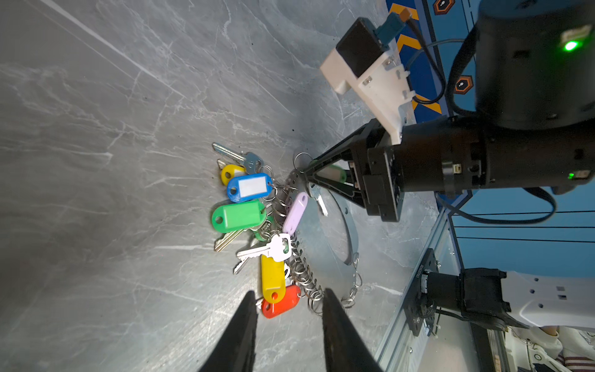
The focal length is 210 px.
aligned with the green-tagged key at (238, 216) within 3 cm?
no
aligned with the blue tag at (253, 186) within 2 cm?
no
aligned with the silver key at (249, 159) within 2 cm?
no
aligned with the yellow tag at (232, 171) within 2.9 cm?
no
